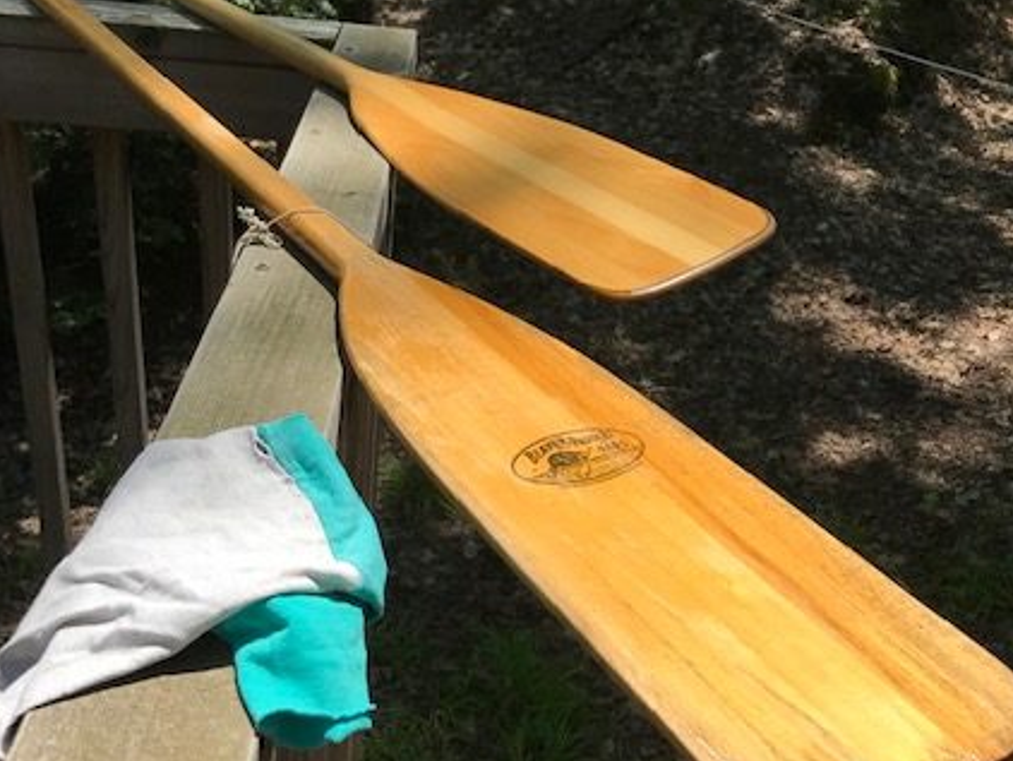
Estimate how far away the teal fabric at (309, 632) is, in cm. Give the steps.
Endpoints: (309, 421), (273, 744)
Real span ≈ 21.1 cm
Span in the image = √((309 - 273)² + (744 - 421)²) = 325 px
Focal length ≈ 1300 px
Depth = focal length · real span / span in the image = 1300 · 21.1 / 325 = 84.4 cm
